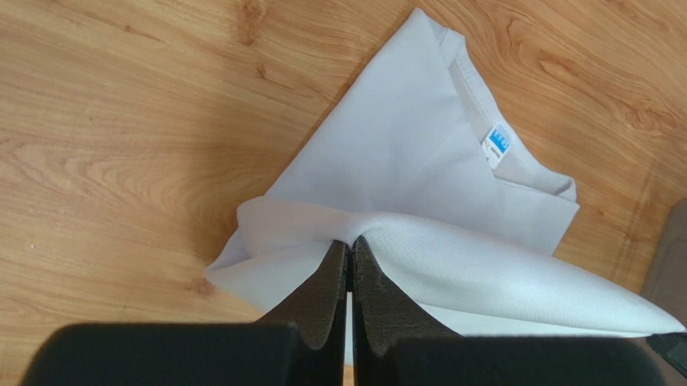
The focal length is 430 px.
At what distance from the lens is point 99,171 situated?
0.24 meters

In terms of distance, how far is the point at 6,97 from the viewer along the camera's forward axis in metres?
0.22

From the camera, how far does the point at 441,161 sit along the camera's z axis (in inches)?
12.79

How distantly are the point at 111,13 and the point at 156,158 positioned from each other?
0.08 meters

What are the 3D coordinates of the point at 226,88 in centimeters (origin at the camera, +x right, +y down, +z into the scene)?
(-7.2, -6.4, 26.5)

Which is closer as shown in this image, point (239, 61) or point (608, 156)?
point (239, 61)

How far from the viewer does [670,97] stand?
43.1cm

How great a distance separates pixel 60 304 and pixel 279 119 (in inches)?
6.59

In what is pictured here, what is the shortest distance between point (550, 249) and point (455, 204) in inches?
4.58

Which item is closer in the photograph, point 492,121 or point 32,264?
point 32,264

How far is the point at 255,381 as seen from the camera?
0.102 ft

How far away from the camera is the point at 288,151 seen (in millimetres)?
286

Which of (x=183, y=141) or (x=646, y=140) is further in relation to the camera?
(x=646, y=140)

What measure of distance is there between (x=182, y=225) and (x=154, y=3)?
129 mm

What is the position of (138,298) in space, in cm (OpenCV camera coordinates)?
(-12.5, 6.4, 26.3)

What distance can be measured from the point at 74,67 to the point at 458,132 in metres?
0.25

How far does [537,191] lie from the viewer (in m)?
0.36

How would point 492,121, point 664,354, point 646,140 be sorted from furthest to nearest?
point 646,140 → point 492,121 → point 664,354

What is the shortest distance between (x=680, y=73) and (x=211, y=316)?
0.50 m

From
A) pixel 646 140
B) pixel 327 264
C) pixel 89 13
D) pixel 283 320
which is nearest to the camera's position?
pixel 283 320

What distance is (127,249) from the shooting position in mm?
257

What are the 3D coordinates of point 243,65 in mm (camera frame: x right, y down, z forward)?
(-62, -78, 267)

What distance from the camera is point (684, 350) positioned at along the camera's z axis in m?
0.26
